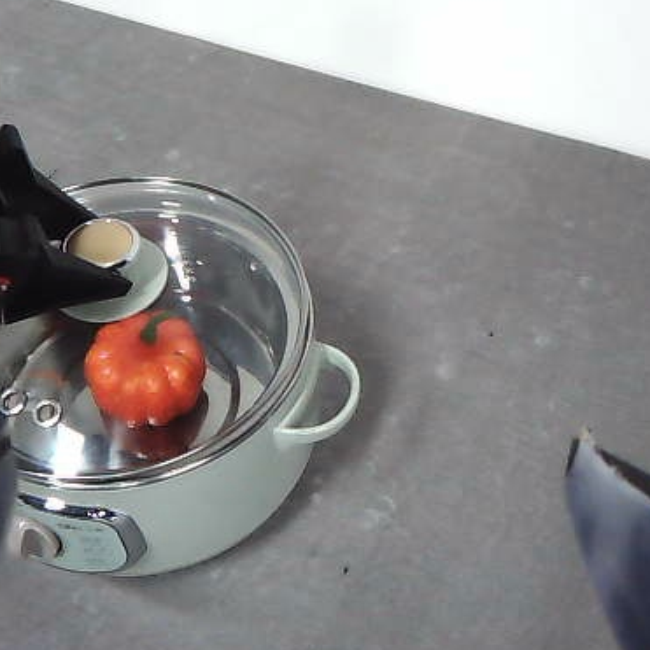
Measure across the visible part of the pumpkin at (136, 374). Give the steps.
Physical span ≈ 7.7 cm
Endpoints: (89, 392), (201, 352)
Span in the image = sqrt((201 - 89)^2 + (392 - 352)^2) = 119 px
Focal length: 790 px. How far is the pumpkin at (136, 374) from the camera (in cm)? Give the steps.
Distance = focal length * physical span / span in the image = 790 * 7.7 / 119 = 51.1 cm
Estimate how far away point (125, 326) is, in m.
0.529
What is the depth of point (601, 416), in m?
0.613
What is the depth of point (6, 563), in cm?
53.3
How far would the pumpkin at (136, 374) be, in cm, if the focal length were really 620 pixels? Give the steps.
Distance = focal length * physical span / span in the image = 620 * 7.7 / 119 = 40.1 cm
